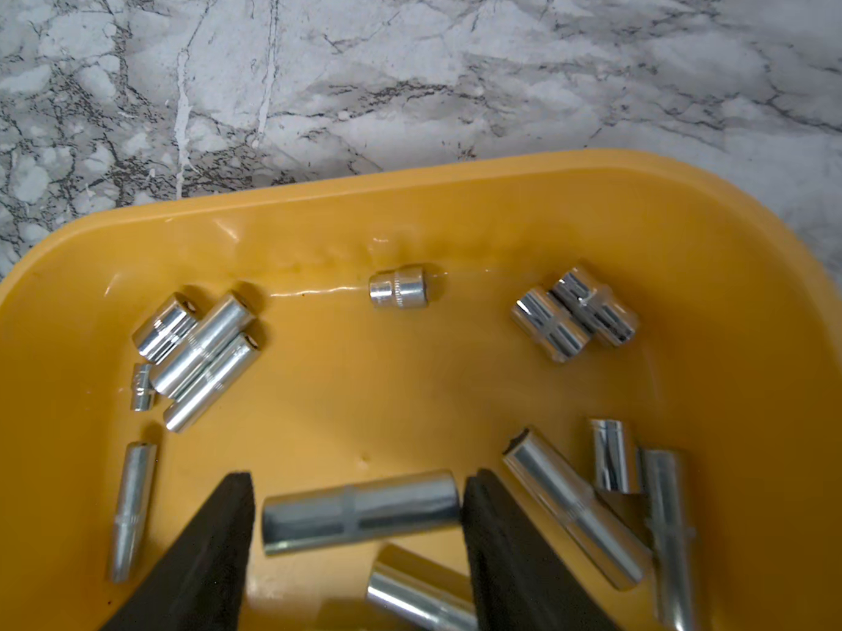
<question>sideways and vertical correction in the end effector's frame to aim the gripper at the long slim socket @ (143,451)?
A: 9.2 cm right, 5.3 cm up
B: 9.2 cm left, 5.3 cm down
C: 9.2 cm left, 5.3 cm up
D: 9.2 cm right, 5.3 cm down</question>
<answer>B</answer>
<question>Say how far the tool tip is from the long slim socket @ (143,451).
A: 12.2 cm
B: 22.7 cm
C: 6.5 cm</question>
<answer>A</answer>
